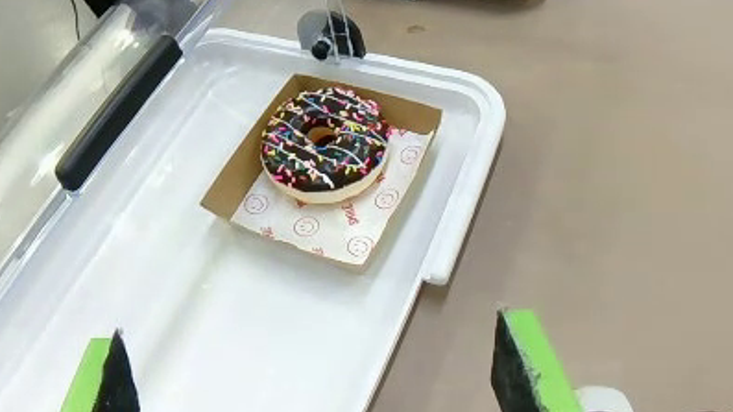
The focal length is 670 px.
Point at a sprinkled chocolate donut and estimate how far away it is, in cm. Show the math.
Position in the image: (324, 150)
Opposite edges: (263, 145), (386, 145)
Size in the image = 386 − 263 = 123 px
True size ≈ 8.9 cm
Depth = focal length × true size / size in the image = 670 × 8.9 / 123 = 48.5 cm
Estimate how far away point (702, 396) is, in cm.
34.0
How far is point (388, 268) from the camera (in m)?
0.43
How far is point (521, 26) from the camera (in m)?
0.57
